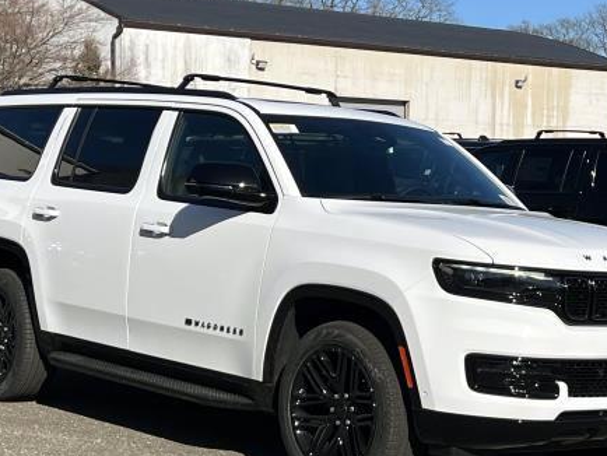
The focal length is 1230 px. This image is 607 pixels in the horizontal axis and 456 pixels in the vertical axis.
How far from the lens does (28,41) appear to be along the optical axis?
3364cm

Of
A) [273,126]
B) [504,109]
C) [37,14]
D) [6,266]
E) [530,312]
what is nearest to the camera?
[530,312]

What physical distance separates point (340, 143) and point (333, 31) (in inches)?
1573

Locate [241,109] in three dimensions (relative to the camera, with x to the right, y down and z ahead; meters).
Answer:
(-0.34, -0.64, 6.67)

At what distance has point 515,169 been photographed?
13.5m

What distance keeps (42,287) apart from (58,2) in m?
32.0

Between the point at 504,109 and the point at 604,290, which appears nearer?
the point at 604,290

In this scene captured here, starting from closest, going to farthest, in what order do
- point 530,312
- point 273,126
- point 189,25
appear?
point 530,312 < point 273,126 < point 189,25

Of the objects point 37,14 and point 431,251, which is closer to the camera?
point 431,251

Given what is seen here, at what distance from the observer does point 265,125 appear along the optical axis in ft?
21.5

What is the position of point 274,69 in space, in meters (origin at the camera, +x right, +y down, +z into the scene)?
(-1.01, -5.60, 43.38)

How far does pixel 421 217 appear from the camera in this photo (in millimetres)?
5904

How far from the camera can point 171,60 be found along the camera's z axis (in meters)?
41.2

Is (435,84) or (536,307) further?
(435,84)

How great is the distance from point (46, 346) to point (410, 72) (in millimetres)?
39676

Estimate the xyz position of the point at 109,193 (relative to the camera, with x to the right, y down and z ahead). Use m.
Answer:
(-1.12, -0.20, 7.10)

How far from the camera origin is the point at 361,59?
45.1m

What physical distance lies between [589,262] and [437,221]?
2.49ft

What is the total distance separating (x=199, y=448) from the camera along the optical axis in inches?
268

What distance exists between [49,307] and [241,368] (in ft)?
5.63

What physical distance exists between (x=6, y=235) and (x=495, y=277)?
3.62 meters

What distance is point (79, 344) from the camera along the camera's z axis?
721cm

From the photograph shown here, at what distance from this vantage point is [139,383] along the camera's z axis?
6.71 meters
